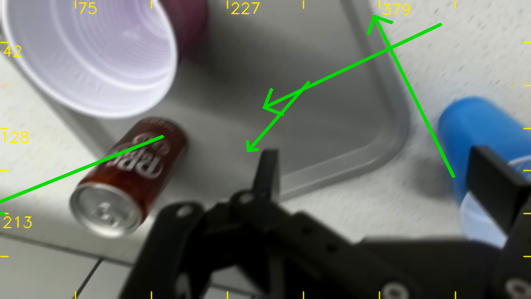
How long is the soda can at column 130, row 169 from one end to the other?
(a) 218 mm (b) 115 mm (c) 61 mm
b
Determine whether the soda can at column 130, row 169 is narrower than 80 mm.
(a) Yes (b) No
a
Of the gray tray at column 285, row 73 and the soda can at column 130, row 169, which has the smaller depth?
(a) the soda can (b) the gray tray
a
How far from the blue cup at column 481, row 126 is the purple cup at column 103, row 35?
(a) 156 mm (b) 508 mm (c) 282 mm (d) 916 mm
c
